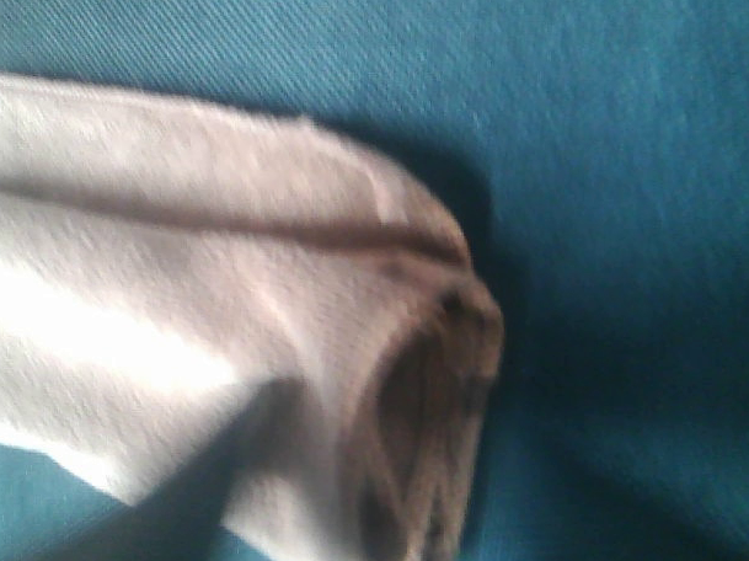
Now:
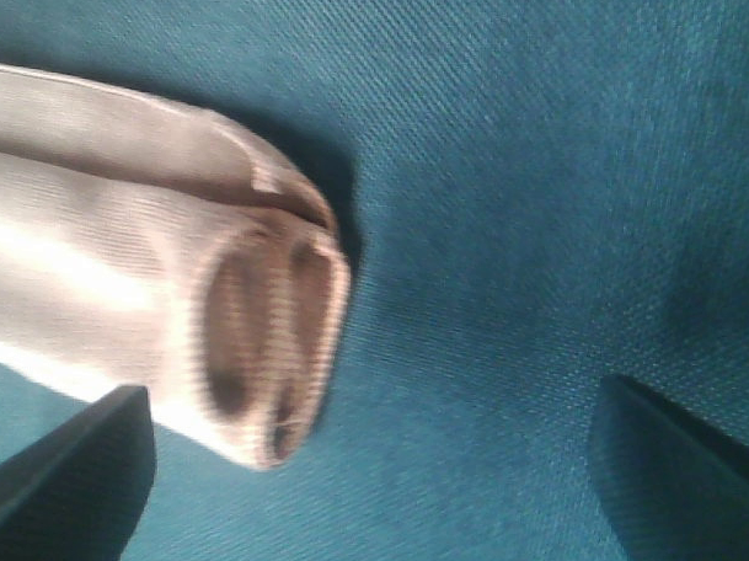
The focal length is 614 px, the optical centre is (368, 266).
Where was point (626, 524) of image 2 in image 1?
on the gripper
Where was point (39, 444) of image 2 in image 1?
on the gripper
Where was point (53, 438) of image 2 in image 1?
on the gripper
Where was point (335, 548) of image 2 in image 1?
out of view
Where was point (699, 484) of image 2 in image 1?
on the gripper
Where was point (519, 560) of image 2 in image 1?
out of view
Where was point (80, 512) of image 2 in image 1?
on the gripper
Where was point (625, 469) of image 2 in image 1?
on the gripper
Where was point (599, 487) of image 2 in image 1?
on the gripper
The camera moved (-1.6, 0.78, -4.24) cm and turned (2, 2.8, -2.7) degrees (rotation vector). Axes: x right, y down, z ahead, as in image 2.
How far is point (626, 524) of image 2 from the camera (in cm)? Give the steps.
Match in image 1: it moves with the camera, so can't triangulate
Estimated depth ≈ 10.7 cm
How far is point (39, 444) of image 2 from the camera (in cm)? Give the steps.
Match in image 1: it moves with the camera, so can't triangulate
Estimated depth ≈ 9.3 cm
